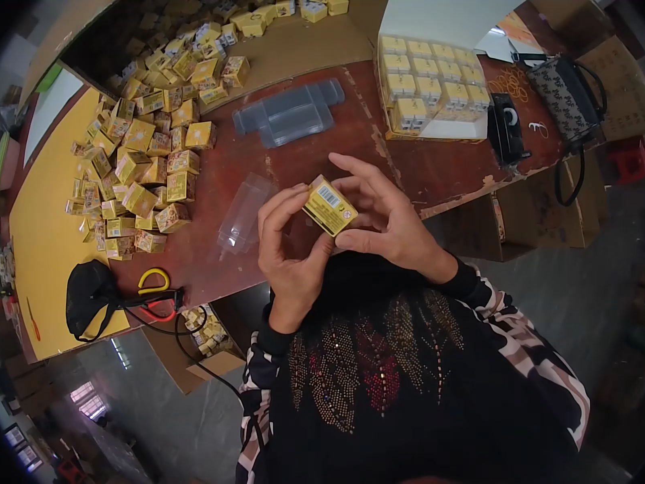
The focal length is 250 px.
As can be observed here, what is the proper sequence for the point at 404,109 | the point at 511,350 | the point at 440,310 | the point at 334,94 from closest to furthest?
the point at 511,350
the point at 440,310
the point at 404,109
the point at 334,94

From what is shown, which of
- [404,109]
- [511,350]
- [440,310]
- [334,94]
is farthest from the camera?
[334,94]

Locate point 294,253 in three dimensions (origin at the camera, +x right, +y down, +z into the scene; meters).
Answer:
(-0.037, 0.015, 0.323)

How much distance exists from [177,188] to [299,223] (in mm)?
245

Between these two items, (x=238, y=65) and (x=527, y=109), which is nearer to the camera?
(x=238, y=65)

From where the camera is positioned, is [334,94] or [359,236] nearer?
[359,236]

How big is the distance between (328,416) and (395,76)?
0.468 meters

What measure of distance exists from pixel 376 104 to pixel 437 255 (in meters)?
0.317

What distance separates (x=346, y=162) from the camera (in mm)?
240

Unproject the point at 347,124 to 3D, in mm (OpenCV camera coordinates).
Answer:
(42, -208, 403)

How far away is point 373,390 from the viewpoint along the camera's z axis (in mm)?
205

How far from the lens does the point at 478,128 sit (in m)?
0.391

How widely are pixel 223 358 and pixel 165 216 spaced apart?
65.6cm

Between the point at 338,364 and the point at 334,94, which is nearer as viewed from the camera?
the point at 338,364

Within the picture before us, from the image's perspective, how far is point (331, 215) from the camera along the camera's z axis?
0.238 meters

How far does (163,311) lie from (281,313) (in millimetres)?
312

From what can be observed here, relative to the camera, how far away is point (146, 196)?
328 mm

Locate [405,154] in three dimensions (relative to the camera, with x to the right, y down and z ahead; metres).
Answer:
(0.145, -0.156, 0.403)

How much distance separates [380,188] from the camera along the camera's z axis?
24.4 centimetres

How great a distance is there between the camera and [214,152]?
407 mm

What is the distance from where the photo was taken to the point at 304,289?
0.266 m

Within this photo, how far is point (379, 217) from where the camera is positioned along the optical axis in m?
0.301

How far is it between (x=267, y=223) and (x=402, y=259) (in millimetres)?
139
